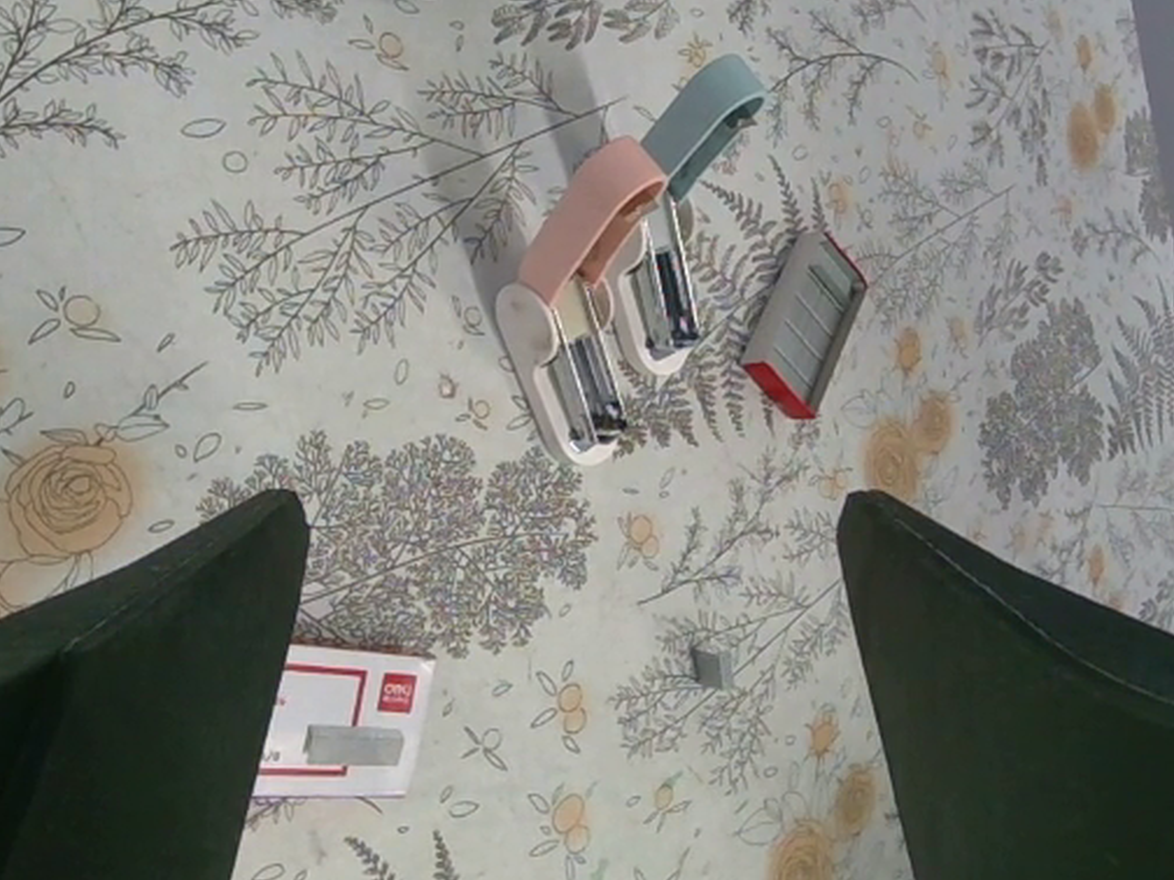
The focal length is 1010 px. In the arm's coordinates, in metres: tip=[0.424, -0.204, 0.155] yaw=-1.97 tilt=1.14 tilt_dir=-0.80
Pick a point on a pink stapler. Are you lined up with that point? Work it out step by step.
Pink stapler: at (555, 306)
Spot straight below the gripper: (226, 494)
Offset right in the image ≈ 0.085 m
Offset up in the image ≈ 0.054 m
Image right, in the arm's axes = (cos(yaw), sin(yaw)) = (cos(-1.97), sin(-1.97)) = (-0.389, -0.921)
Image up, in the arm's axes = (-sin(yaw), cos(yaw)) = (0.921, -0.389)
Move = offset right × image right + offset up × image up = 0.085 × (-0.389, -0.921) + 0.054 × (0.921, -0.389) = (0.017, -0.099) m
Goal = tip + move = (0.424, -0.204) + (0.017, -0.099) = (0.441, -0.303) m
Distance to move = √(0.017² + (-0.099)²) = 0.100 m
Lined up (within 0.02 m)? 0.100 ≥ 0.02, so no
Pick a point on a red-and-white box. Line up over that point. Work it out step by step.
Red-and-white box: at (343, 687)
Spot straight below the gripper: (226, 494)
Offset right in the image ≈ 0.026 m
Offset up in the image ≈ -0.050 m
Image right, in the arm's axes = (cos(yaw), sin(yaw)) = (cos(-1.97), sin(-1.97)) = (-0.389, -0.921)
Image up, in the arm's axes = (-sin(yaw), cos(yaw)) = (0.921, -0.389)
Move = offset right × image right + offset up × image up = 0.026 × (-0.389, -0.921) + (-0.050) × (0.921, -0.389) = (-0.056, -0.004) m
Goal = tip + move = (0.424, -0.204) + (-0.056, -0.004) = (0.368, -0.208) m
Distance to move = √((-0.056)² + (-0.004)²) = 0.056 m
Lined up already (within 0.02 m)? 0.056 ≥ 0.02, so no
